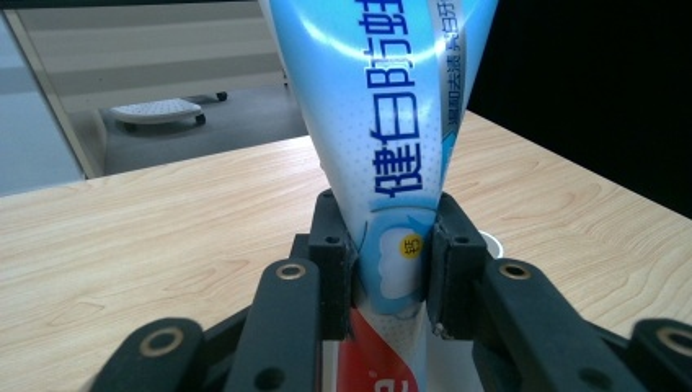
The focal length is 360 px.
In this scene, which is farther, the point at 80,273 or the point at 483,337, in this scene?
the point at 80,273

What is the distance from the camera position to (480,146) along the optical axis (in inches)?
17.59

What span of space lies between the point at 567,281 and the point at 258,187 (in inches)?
11.17

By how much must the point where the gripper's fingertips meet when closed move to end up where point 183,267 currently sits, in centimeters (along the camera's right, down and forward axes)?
(-13.4, 4.7, 15.7)

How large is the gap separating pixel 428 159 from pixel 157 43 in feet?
4.74

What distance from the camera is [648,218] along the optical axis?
1.088 ft

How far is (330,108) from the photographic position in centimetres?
8.0

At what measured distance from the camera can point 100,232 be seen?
0.30 m

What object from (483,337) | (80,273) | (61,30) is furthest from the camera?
(61,30)

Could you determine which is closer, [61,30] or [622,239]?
[622,239]

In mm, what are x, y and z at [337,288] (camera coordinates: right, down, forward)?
(-2, 21, 81)

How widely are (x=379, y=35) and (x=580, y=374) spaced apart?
2.81 inches

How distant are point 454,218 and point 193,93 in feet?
4.94

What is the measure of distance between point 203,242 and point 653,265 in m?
0.36

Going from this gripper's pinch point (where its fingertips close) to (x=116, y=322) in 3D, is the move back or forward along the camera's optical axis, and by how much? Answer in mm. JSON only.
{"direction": "forward", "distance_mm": 117}

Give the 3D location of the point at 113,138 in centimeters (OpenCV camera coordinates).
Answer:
(-120.1, -30.0, 181.3)

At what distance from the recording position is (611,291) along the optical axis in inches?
10.12

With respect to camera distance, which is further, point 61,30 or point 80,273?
point 61,30

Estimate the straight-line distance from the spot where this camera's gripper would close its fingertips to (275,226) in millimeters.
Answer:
213

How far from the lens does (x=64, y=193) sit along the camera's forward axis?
34.6cm

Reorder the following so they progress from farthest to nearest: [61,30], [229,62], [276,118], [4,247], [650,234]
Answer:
[276,118] > [229,62] > [61,30] > [650,234] > [4,247]

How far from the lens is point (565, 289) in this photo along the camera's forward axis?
25.8cm

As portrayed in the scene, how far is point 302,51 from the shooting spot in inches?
3.09

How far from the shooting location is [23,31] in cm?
106.9

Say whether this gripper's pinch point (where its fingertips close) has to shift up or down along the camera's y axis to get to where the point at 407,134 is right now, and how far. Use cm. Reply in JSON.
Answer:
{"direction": "up", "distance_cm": 2.1}

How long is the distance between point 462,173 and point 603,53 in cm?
71.7

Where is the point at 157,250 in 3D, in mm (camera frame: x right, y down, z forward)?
(-152, 44, 284)
